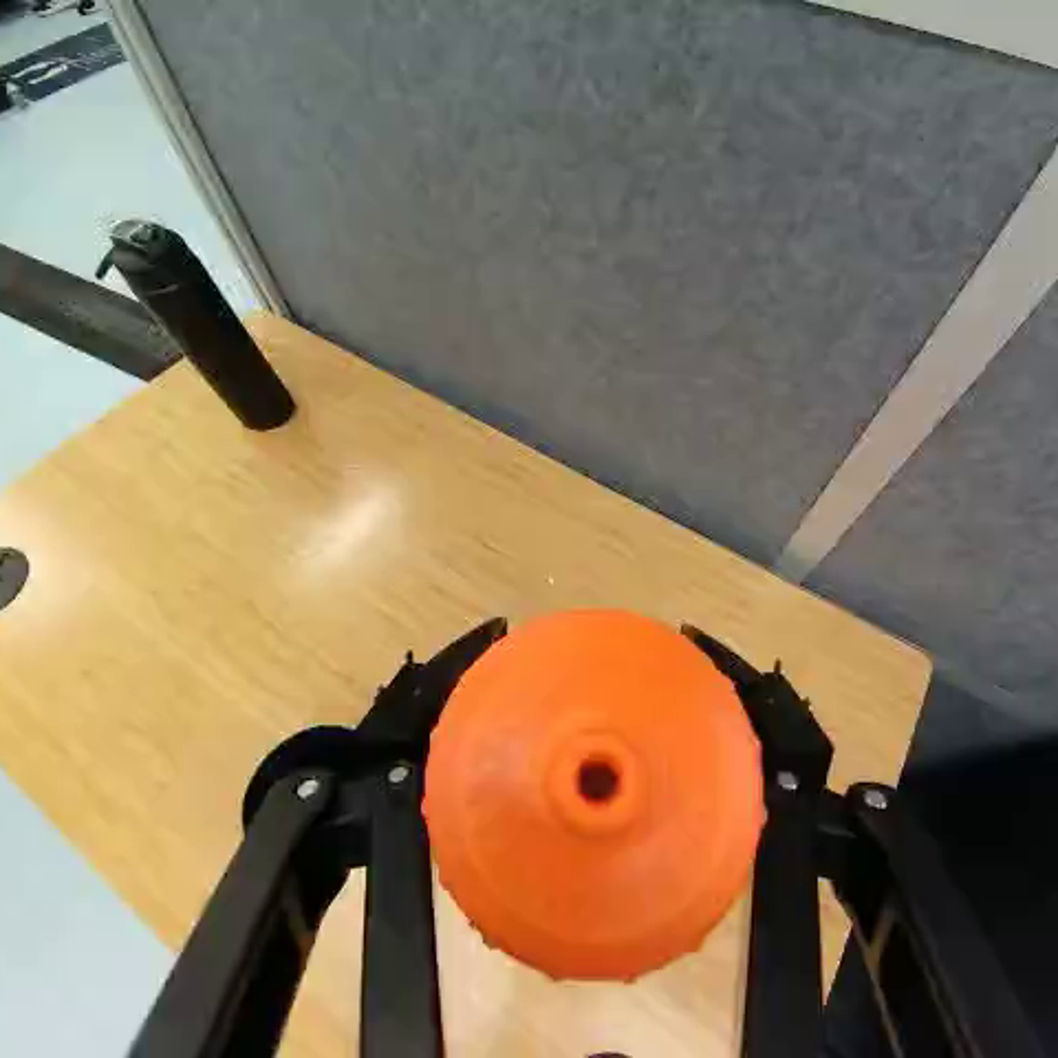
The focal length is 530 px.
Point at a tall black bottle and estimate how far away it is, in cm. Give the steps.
Location: (197, 327)
Edges: (179, 344), (227, 298)
Size in pixels = √((227 - 179)² + (344 - 298)²) = 66 px
True size ≈ 7.2 cm
Distance from the camera = focal length × true size / size in pixels = 530 × 7.2 / 66 = 57.8 cm
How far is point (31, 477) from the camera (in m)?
0.649
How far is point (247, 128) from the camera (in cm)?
56.5
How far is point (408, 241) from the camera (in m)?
0.568
